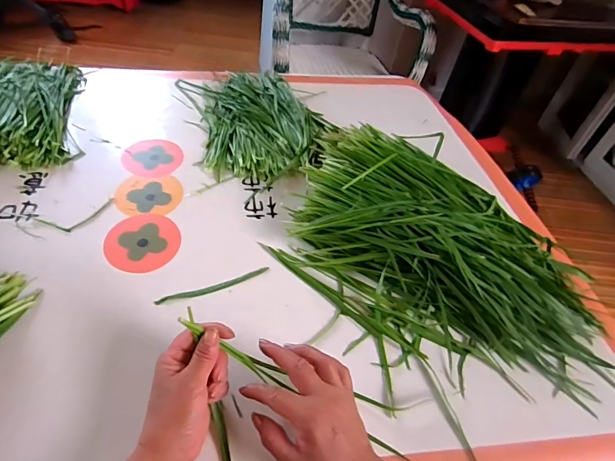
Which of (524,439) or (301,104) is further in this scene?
(301,104)

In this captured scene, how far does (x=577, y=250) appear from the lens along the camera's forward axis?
195.9 centimetres

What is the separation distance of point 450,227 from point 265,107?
1.336 feet

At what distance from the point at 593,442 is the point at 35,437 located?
54.7 cm

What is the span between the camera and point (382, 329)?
47.7 centimetres

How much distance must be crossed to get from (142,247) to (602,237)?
207.6 cm

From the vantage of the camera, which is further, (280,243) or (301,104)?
(301,104)

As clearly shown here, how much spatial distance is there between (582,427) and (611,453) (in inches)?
1.36

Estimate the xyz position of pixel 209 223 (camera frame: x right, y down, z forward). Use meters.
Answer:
(-0.137, -0.010, 0.552)

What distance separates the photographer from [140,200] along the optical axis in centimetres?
56.4

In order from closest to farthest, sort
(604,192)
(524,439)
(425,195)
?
1. (524,439)
2. (425,195)
3. (604,192)

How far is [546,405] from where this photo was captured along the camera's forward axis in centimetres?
44.8

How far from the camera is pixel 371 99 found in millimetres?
859

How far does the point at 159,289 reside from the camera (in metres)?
0.47

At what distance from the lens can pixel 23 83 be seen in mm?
654

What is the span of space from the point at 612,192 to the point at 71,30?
9.840 feet

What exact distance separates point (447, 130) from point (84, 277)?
26.71 inches

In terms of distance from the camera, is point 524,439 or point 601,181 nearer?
point 524,439

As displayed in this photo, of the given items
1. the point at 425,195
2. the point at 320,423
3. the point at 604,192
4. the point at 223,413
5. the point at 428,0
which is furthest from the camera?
the point at 604,192

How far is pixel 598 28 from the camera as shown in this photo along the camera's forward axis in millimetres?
1395

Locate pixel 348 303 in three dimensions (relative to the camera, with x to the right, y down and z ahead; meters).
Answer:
(0.048, 0.088, 0.493)

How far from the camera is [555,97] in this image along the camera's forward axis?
7.279 feet

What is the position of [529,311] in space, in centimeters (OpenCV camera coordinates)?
(25.0, 9.3, 48.3)
